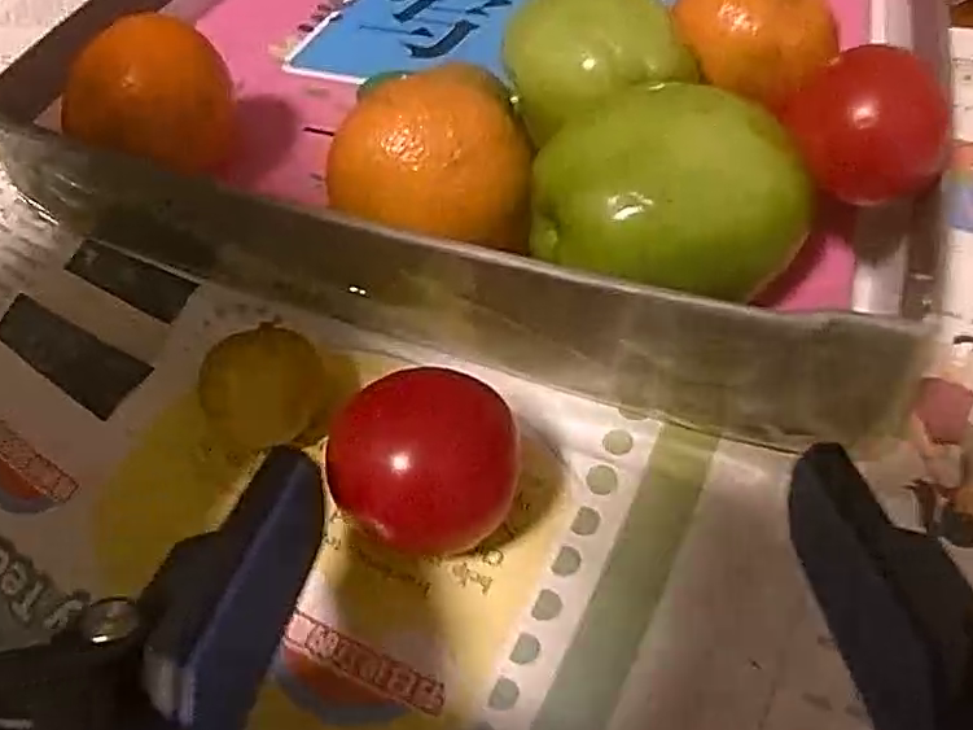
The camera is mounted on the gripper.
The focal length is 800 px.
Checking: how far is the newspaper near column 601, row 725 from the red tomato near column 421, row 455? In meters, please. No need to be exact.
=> 0.05
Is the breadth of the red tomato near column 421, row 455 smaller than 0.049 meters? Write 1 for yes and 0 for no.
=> 1
